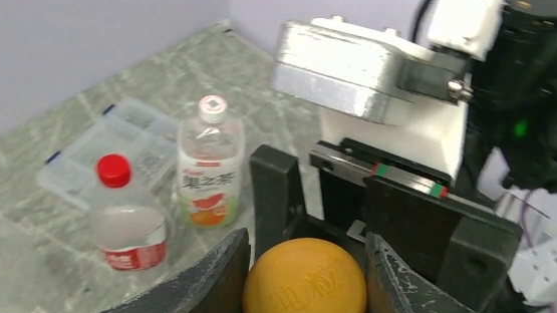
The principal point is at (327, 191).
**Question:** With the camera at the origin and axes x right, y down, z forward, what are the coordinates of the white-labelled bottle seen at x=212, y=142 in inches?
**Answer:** (-5.5, -2.3, 20.5)

